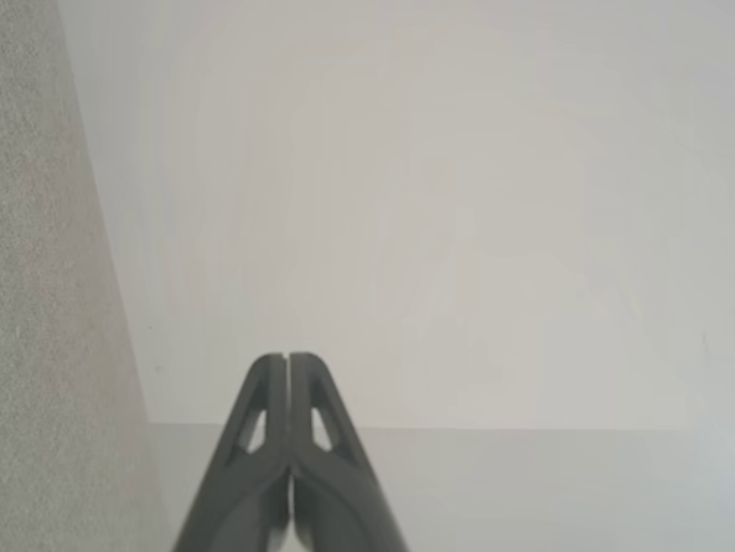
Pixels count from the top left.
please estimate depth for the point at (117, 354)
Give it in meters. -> Roughly 0.420 m from the viewpoint.
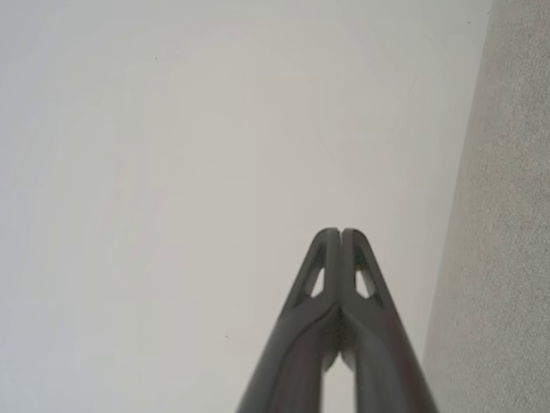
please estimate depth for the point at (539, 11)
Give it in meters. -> Roughly 0.228 m from the viewpoint.
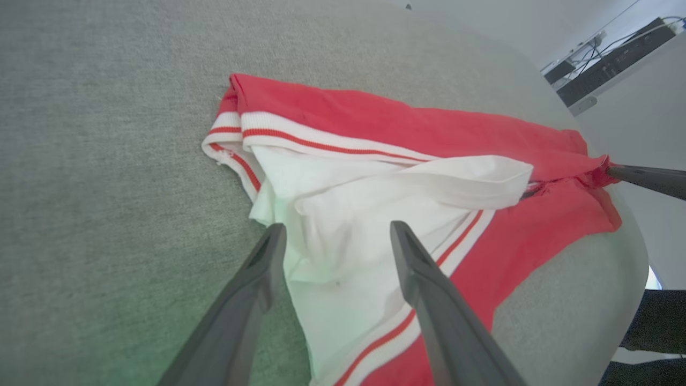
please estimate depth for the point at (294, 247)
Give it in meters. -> Roughly 0.120 m from the viewpoint.
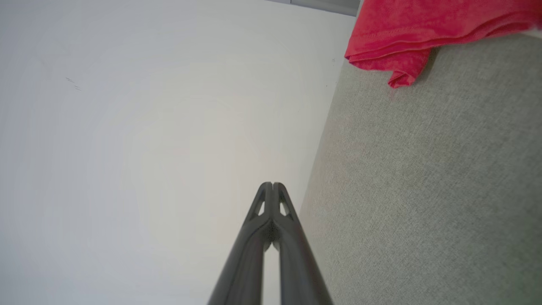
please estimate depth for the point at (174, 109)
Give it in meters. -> Roughly 0.563 m from the viewpoint.
